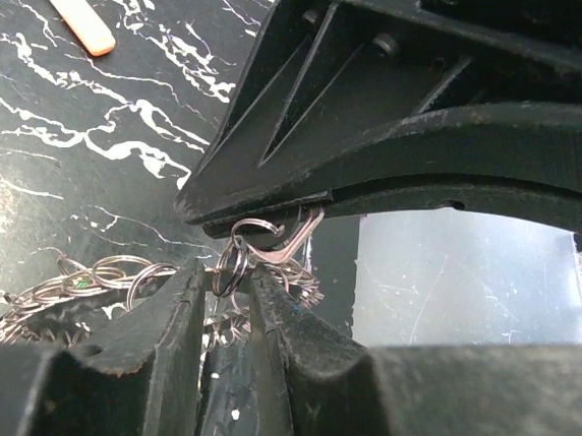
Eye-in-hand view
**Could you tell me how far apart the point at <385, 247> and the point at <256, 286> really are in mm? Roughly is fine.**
345

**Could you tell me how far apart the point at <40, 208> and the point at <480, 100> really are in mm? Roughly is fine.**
271

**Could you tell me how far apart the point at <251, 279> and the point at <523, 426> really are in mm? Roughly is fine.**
99

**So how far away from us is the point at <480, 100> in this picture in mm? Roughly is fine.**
97

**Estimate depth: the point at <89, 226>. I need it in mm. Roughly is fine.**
288

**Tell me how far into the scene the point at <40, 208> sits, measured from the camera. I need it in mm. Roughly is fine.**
273

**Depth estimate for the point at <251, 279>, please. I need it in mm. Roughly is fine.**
127

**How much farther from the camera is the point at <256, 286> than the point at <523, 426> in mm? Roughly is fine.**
86

